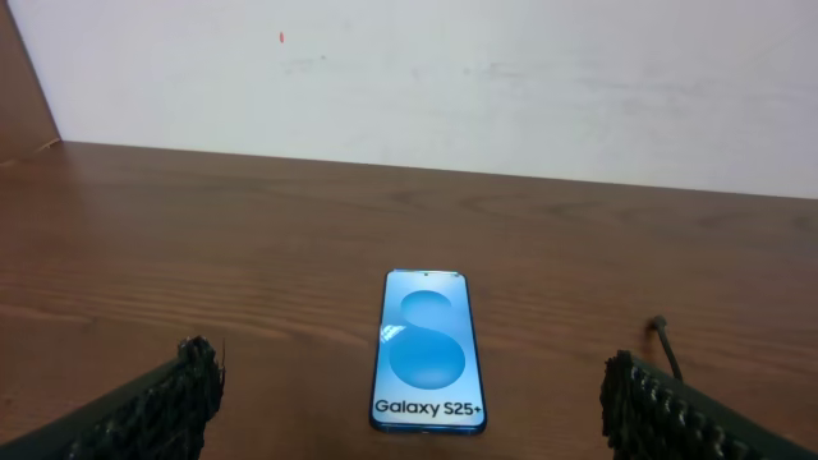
<question>What's the offset between my fingertips and the phone @ (427, 382), per axis of my own frame? Measure in millimetres. Roughly is fine.</question>
<answer>Right: 11 millimeters, down: 146 millimeters, forward: 138 millimeters.</answer>
